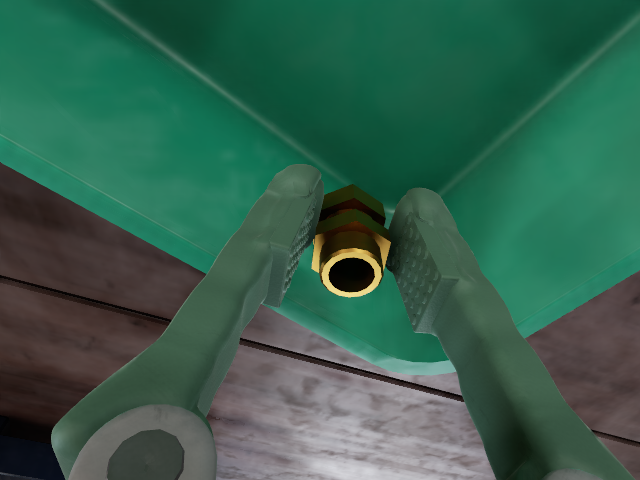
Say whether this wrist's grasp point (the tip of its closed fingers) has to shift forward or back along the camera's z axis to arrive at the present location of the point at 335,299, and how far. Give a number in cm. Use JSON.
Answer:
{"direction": "forward", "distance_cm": 8.5}

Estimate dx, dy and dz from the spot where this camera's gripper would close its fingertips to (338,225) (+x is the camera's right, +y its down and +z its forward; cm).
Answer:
(-0.6, 0.4, -0.9)

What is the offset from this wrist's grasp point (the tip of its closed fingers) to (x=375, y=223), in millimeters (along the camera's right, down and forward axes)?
(7, 3, -4)

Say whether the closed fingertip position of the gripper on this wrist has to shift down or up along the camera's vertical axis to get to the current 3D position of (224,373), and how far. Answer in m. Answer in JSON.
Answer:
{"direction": "down", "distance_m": 0.036}

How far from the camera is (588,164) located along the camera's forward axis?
21.1 centimetres

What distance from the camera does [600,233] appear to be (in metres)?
0.193

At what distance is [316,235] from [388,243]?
0.023 meters

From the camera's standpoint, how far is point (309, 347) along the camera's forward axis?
398 millimetres

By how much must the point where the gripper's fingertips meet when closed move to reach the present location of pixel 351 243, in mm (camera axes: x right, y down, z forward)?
(-2, 9, -15)

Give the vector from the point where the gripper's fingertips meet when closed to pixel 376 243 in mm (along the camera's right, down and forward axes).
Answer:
(6, 9, -7)

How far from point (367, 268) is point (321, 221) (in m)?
0.022

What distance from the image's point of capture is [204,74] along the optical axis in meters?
0.242

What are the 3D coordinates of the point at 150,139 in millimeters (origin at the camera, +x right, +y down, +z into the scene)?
(-83, -49, 195)

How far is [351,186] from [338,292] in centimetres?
3.9

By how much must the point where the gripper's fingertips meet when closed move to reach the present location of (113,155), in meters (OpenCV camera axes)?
(-0.103, -0.029, 0.043)

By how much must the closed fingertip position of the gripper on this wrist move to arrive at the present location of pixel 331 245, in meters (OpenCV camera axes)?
(-0.008, 0.010, -0.012)

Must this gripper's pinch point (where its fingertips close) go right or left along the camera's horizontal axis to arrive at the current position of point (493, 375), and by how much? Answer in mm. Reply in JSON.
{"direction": "right", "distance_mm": 24}

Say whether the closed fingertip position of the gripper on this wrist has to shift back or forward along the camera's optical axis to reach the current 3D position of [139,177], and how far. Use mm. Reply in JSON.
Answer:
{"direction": "forward", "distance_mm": 45}

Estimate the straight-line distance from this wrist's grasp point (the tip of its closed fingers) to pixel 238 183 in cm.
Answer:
10.3

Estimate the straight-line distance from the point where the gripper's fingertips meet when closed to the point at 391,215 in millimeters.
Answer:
163
